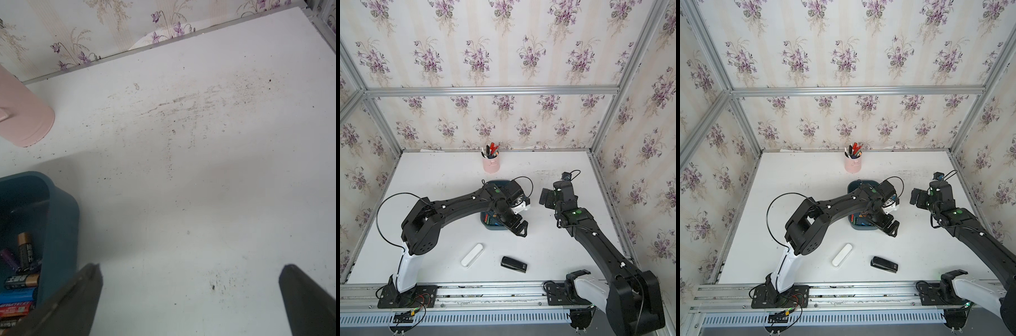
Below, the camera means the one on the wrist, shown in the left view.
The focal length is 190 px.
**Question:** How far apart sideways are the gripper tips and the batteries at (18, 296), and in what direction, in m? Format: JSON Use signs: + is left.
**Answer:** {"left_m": 0.205}

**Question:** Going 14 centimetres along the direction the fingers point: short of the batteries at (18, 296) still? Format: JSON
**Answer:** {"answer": false}

